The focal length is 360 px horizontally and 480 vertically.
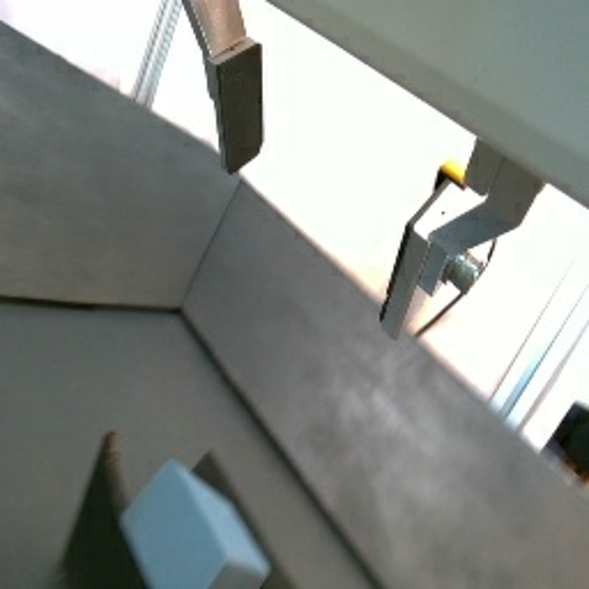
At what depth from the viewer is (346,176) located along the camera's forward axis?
64.1 cm

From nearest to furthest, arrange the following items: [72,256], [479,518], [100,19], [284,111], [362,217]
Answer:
[479,518] < [72,256] < [362,217] < [284,111] < [100,19]

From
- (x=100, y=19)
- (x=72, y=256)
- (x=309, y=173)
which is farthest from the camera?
(x=100, y=19)

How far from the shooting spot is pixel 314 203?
0.668 metres

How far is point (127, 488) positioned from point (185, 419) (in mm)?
93

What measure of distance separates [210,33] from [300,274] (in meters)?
0.394

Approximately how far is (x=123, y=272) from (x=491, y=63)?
43.5 centimetres

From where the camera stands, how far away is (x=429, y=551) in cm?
34.5

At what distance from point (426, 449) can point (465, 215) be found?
343 millimetres

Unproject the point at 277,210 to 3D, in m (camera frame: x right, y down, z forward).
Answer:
(-0.017, -0.105, 0.582)

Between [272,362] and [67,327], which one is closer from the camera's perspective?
[67,327]

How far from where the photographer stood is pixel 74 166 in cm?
39.3

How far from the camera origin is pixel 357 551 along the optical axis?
0.347m

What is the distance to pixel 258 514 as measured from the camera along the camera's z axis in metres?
0.325

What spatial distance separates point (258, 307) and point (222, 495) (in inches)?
9.51

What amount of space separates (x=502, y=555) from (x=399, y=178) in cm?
41.6

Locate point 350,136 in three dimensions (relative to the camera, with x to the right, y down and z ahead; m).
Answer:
(0.114, -0.216, 0.647)

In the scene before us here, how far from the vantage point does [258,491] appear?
1.139ft

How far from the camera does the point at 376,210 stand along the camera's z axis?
0.606 m

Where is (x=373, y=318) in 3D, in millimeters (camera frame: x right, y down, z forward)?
(114, 21, 476)

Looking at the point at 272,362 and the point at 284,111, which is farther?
the point at 284,111

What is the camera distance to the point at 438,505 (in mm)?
364

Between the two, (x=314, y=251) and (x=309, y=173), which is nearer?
(x=314, y=251)
